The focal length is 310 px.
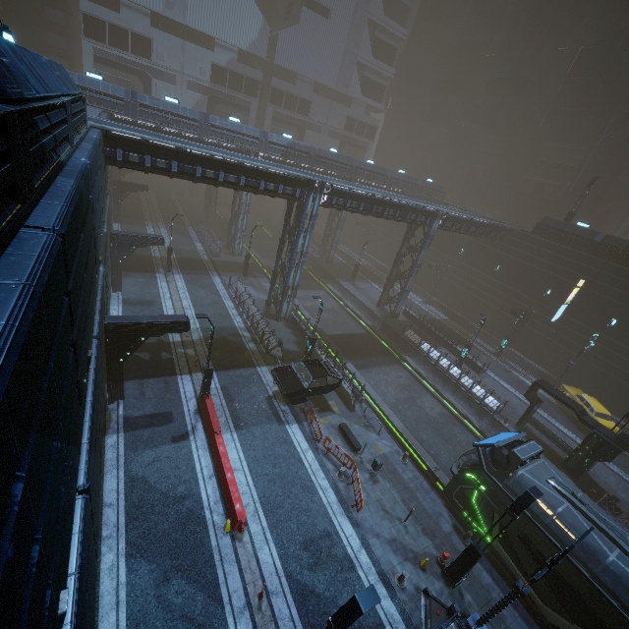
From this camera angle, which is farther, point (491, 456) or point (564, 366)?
point (564, 366)

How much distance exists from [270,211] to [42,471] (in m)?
68.2

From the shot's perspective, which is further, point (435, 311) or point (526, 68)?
point (526, 68)

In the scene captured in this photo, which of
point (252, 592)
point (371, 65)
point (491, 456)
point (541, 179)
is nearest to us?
point (252, 592)

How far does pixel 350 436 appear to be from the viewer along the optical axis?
703 inches

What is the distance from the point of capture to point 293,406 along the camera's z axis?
1930cm

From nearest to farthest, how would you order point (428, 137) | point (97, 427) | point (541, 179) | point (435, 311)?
point (97, 427) < point (435, 311) < point (541, 179) < point (428, 137)

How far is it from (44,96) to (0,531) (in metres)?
7.68

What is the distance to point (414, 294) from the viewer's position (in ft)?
145

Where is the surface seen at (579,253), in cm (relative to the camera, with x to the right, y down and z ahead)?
(2608, -605, 3097)

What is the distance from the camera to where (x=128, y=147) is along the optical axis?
54.9 feet

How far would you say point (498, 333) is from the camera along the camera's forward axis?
37.9m

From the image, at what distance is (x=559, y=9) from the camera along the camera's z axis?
4169cm

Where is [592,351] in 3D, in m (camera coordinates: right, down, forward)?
(26.84, 3.56, 30.41)

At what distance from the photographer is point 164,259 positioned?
32.5 meters

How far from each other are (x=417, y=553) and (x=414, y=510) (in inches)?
77.1

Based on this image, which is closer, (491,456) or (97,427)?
(97,427)

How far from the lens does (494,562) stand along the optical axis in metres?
15.2

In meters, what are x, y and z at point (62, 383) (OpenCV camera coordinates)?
(-3.40, 0.94, 4.25)

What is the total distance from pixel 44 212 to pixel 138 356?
16.7 m

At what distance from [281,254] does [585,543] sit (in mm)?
24655

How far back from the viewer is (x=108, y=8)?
42.1 metres

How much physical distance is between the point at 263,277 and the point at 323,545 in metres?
26.9
